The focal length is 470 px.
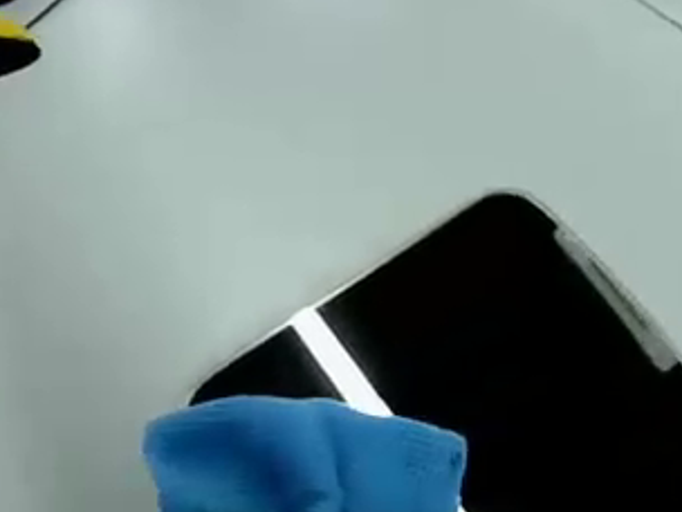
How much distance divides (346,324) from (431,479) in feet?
0.199

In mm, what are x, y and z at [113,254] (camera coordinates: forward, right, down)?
(184, -95, -2)

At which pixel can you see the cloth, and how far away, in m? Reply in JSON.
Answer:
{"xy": [306, 470], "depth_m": 0.117}

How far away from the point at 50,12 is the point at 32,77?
0.431 feet

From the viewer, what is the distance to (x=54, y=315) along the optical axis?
169 mm

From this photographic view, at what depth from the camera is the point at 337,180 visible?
0.200m

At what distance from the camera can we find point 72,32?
12.12 inches

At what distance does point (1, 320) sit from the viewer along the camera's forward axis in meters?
0.169

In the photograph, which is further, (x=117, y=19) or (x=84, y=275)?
(x=117, y=19)

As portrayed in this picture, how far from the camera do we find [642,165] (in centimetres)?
20.8

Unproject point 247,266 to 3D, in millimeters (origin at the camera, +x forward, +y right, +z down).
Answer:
(179, -35, 4)

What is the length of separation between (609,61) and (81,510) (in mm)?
368

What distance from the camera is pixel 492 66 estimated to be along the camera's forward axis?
24.8 centimetres

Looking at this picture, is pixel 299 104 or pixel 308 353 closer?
pixel 308 353

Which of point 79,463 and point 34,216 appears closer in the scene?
point 79,463

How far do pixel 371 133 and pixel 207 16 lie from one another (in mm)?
169

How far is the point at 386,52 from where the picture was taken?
0.254m

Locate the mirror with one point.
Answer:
(602, 443)

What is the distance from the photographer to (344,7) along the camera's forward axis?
287mm
